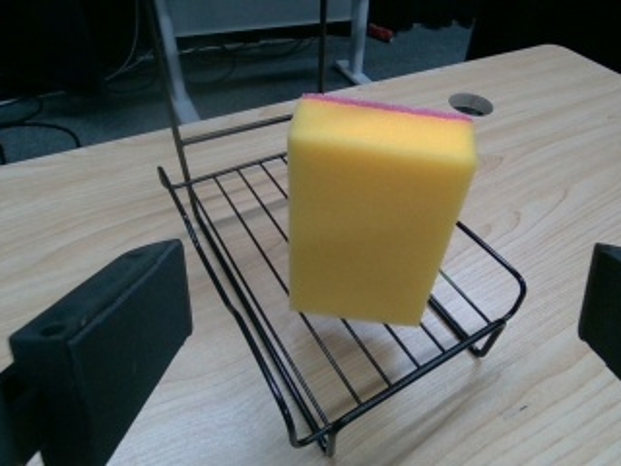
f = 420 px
Q1. How far does pixel (592, 144) sit from pixel (441, 402)? Use cm.
A1. 33.9 cm

Q2. Report the depth value at pixel (381, 327). Use cm.
A2. 26.1 cm

Q3. What's the range from the camera to pixel (325, 299)? Use cm.
A3. 21.1 cm

Q4. In this image, which is closer: pixel (540, 298) or pixel (338, 61)?
A4. pixel (540, 298)

